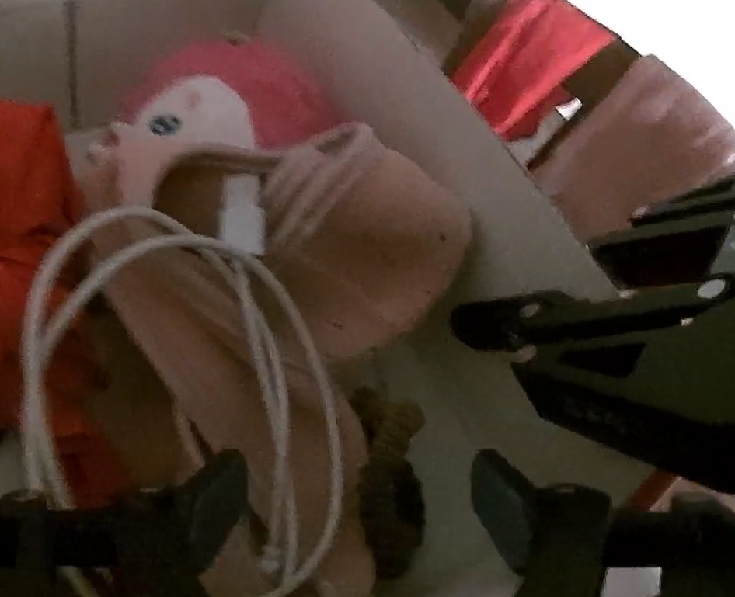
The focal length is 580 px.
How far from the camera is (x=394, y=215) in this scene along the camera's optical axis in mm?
176

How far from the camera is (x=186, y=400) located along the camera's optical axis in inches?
6.37

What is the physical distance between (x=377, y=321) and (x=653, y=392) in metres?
0.10

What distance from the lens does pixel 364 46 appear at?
0.21m

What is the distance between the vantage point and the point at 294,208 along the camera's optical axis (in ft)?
0.56

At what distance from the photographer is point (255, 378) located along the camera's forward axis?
17.0 centimetres

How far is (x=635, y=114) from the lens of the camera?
0.44m

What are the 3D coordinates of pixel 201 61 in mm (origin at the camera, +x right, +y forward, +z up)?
(-60, 194, 87)

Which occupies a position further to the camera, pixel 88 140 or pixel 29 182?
pixel 88 140

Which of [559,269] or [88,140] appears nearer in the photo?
[559,269]

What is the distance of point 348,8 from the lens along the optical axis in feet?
0.69

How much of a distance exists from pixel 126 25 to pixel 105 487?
18.7 centimetres

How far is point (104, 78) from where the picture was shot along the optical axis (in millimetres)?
232

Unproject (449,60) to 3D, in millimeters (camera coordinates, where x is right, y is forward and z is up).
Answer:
(77, 515, 227)

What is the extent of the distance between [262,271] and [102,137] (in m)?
0.15

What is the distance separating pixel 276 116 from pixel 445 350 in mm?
106

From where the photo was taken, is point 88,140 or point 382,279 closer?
point 382,279

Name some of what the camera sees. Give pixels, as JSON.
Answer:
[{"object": "brown scrunchie", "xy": [395, 428]}]
